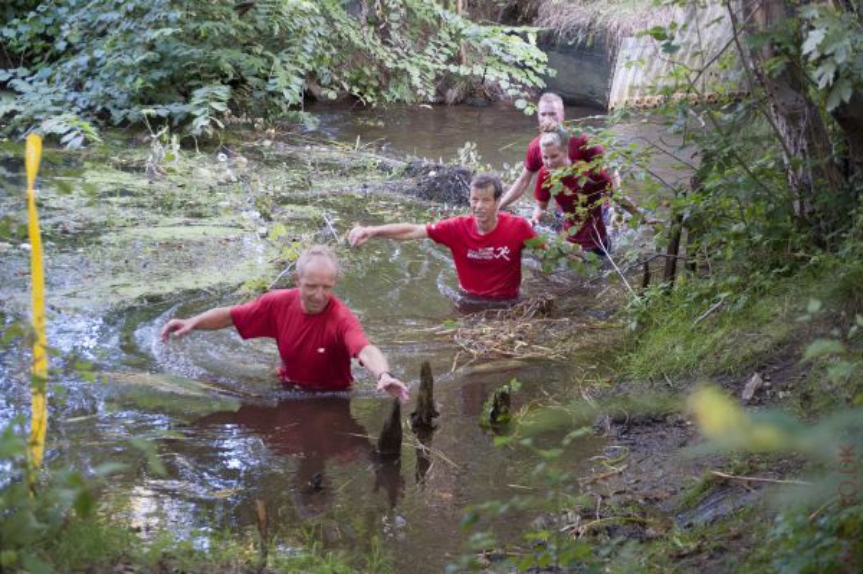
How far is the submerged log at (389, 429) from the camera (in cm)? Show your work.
Edge pixels: (396, 398), (386, 460)
Actual size: about 36.3 cm
Size in pixels = sqrt((396 - 386)^2 + (460 - 398)^2) = 63 px
Focal length: about 1070 px
Distance = focal length * actual size / size in pixels = 1070 * 36.3 / 63 = 616.5 cm
